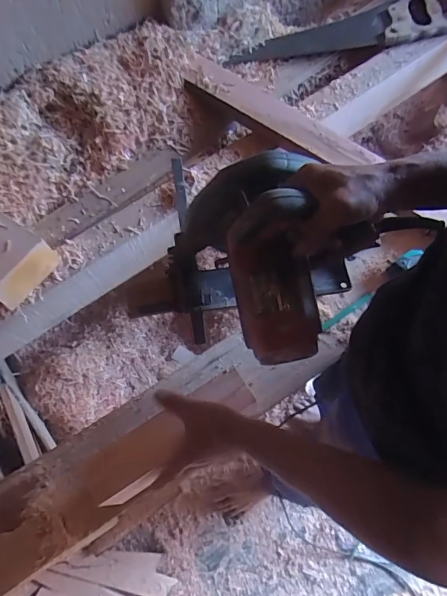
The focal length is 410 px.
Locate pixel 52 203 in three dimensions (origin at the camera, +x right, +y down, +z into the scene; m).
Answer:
(-0.314, -0.173, 0.785)

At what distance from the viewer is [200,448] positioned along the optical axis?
50.5 cm

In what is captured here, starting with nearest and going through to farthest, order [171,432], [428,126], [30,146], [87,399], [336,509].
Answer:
[336,509]
[171,432]
[30,146]
[87,399]
[428,126]

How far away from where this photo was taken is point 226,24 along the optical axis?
852 millimetres

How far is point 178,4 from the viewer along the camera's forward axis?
78.3cm

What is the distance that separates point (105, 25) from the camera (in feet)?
2.518

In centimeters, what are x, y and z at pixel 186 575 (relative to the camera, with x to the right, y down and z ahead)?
(-10.4, 77.8, 112.9)

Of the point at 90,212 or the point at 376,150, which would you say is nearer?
the point at 90,212

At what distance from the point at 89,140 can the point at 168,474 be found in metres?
0.612

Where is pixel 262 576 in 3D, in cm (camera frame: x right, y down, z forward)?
(11.1, 78.7, 112.7)

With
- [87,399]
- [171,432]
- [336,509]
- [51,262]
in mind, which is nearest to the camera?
[336,509]

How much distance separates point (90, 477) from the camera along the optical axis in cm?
54.2

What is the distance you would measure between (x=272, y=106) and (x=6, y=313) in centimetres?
61.8

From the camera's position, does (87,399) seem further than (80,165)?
Yes

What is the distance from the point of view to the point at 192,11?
0.804 meters

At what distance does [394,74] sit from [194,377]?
0.758 meters

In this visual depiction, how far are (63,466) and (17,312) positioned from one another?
0.259 meters

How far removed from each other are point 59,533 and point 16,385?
0.716 m

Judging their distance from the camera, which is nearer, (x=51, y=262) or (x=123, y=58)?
(x=51, y=262)

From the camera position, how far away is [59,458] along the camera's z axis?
0.632 metres

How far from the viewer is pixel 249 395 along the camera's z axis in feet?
1.801

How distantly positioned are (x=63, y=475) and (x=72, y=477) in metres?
0.013

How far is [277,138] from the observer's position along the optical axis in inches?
30.93
